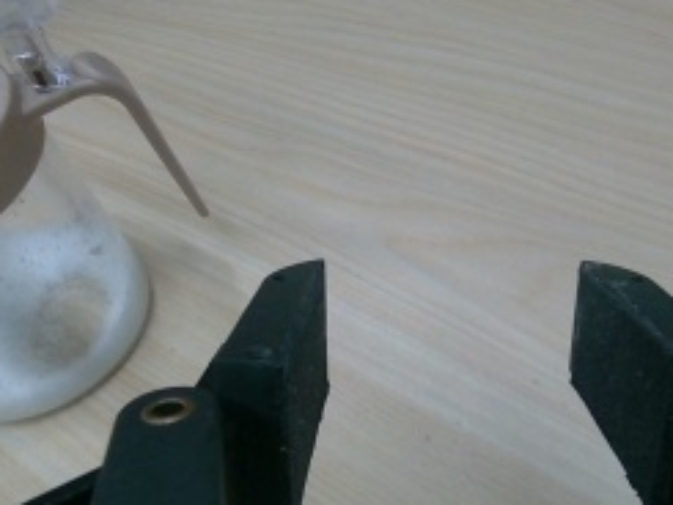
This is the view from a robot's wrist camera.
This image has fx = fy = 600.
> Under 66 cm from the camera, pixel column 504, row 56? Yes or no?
yes
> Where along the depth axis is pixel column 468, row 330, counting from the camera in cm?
around 20.2 cm
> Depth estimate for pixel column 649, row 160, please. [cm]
around 23.6 cm
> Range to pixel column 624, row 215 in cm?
around 22.1 cm
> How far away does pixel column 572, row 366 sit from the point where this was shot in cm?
around 10.1 cm
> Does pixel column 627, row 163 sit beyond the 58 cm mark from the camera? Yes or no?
no
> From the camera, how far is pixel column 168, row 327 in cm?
around 22.5 cm
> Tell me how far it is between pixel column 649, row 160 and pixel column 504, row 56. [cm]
around 9.6 cm
